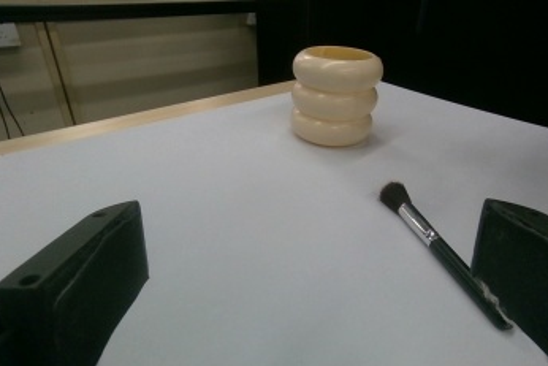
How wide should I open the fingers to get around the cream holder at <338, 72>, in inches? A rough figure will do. About 4 in across.
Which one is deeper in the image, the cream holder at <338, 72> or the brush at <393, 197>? The cream holder, by depth.
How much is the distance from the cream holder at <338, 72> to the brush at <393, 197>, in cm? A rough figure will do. Estimated: 15 cm.
